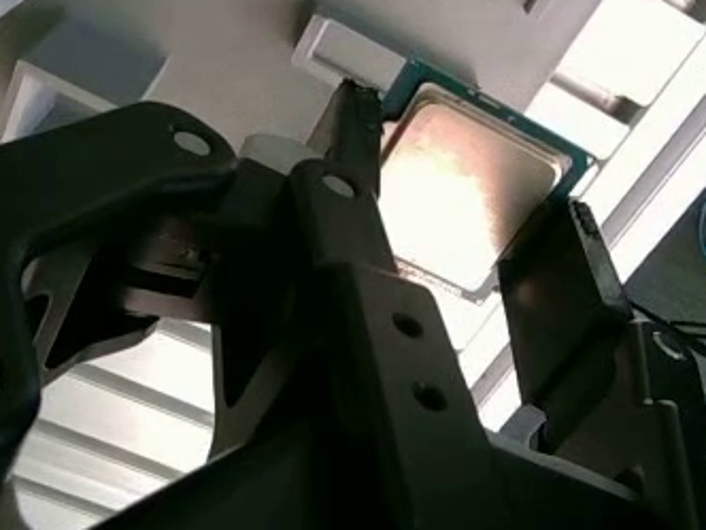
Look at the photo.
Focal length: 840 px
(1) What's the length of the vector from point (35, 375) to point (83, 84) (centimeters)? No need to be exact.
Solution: About 18 cm.
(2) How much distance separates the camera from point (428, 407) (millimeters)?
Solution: Its depth is about 82 mm.
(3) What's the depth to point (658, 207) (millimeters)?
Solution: Somewhere near 294 mm.
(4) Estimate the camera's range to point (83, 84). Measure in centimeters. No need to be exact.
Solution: I'd estimate 23 cm.
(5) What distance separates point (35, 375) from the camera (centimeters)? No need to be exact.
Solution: It's roughly 7 cm from the lens.
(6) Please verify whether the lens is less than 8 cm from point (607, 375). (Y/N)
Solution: N
